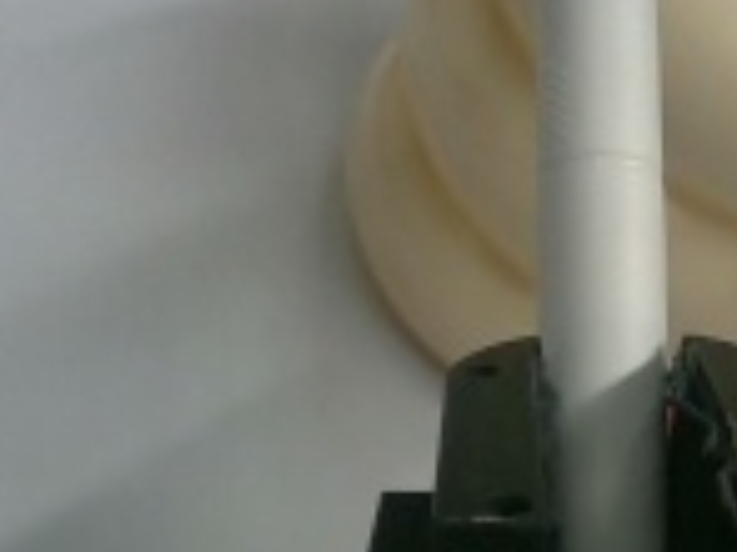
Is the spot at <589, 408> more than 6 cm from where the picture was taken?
yep
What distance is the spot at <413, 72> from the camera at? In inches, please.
around 7.3 in
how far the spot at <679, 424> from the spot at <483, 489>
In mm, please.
around 22 mm
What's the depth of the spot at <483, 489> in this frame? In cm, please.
around 7.3 cm
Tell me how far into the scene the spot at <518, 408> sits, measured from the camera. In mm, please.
around 85 mm
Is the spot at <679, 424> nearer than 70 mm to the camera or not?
nope
